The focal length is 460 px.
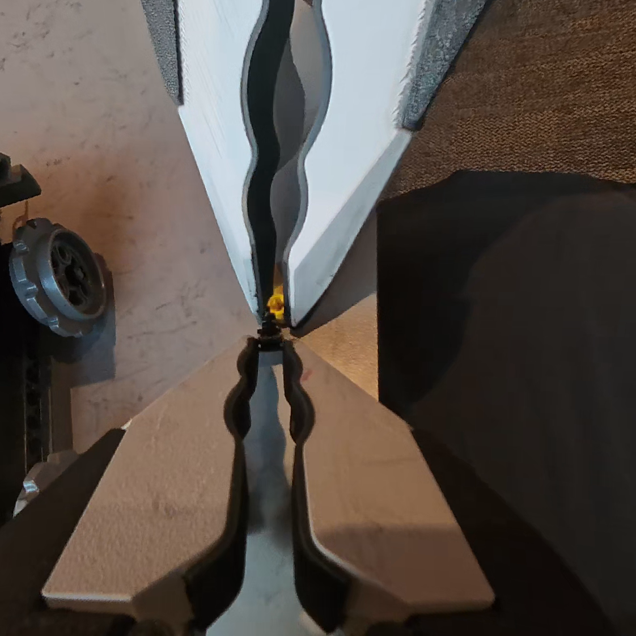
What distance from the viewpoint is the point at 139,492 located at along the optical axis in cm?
7.4

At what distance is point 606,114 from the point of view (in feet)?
3.172

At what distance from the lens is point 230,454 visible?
0.277 ft

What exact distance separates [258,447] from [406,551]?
0.083m

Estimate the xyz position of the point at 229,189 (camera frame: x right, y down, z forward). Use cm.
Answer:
(-2.6, -3.5, 13.5)

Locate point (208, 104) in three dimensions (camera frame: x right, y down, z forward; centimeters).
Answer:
(-3.0, -5.5, 13.0)

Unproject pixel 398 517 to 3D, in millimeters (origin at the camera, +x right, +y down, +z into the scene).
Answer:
(13, 34, 74)

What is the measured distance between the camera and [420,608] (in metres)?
0.059

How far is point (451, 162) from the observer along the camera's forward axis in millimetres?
971

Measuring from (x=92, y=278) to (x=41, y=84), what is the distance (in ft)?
0.378

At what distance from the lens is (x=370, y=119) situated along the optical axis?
119mm

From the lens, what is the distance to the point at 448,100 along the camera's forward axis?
3.358 ft

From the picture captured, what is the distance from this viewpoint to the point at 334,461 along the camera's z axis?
3.33 inches

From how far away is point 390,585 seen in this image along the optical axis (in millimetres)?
62
